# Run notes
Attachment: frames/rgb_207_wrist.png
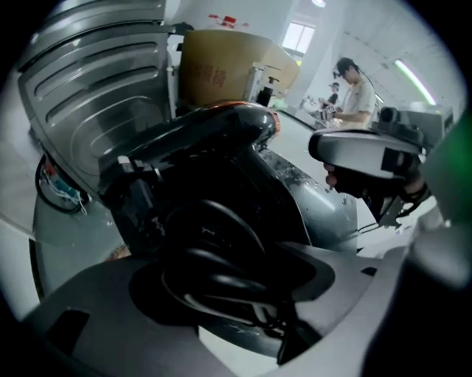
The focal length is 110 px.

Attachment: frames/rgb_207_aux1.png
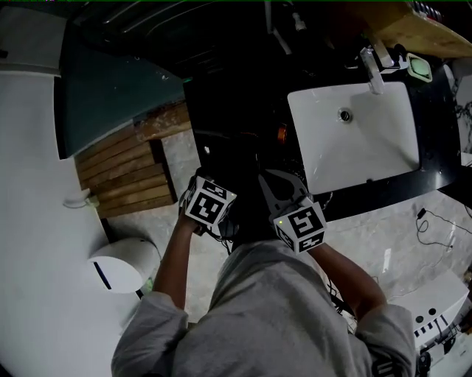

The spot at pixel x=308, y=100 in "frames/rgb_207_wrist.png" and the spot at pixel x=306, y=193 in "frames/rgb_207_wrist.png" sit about 1558 mm from each other.
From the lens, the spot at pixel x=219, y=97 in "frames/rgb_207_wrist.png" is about 453 mm away.
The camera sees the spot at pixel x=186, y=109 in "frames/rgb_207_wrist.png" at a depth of 675 mm.
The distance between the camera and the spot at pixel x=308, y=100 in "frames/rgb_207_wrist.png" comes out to 1008 mm.
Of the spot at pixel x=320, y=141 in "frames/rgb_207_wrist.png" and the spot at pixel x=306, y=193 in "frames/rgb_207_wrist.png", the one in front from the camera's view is the spot at pixel x=320, y=141 in "frames/rgb_207_wrist.png".
